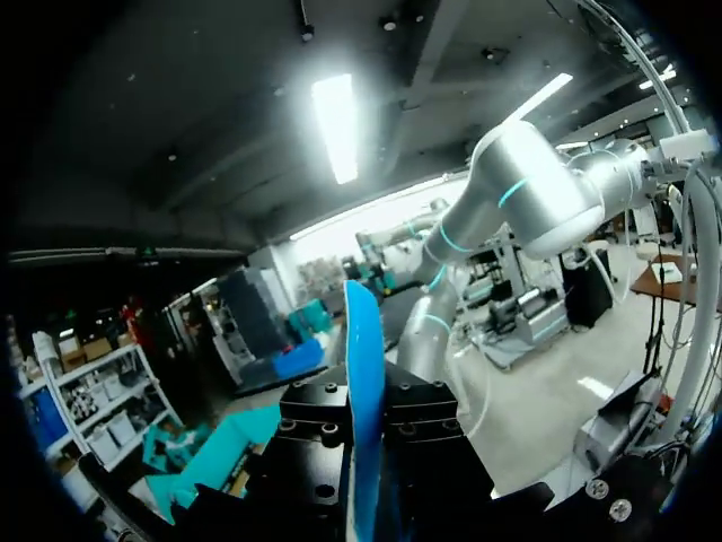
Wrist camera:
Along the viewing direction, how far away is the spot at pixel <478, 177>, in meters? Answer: 0.278 meters
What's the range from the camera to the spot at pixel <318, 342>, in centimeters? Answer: 155.4 centimeters
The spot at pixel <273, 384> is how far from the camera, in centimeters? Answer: 143.7 centimeters
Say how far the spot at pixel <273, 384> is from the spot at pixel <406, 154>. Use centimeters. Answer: 483.3 centimeters
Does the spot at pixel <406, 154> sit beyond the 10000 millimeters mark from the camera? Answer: no
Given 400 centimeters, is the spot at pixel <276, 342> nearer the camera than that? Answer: yes
